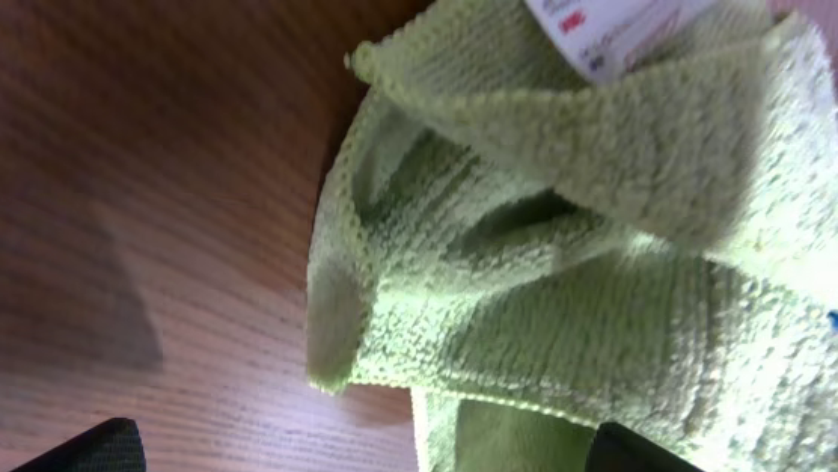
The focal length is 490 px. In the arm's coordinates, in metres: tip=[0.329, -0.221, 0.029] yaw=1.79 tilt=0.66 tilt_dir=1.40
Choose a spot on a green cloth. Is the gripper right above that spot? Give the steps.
Green cloth: pixel (574, 254)
Spot straight below the gripper: (260, 324)
Gap right in the picture ~ 0.060 m
Gap up in the picture ~ 0.020 m
Picture right, in the arm's axes = (cos(yaw), sin(yaw)) = (cos(1.79), sin(1.79)) = (-0.217, 0.976)
Picture up, in the arm's axes = (-sin(yaw), cos(yaw)) = (-0.976, -0.217)
Move = gap right * picture right + gap up * picture up = 0.060 * (-0.217, 0.976) + 0.020 * (-0.976, -0.217) = (-0.033, 0.054) m
New position = tip + move = (0.329, -0.221) + (-0.033, 0.054) = (0.296, -0.167) m
Length of the move = sqrt((-0.033)**2 + 0.054**2) = 0.063 m
Lined up (within 0.02 m)? 0.063 >= 0.02, so no
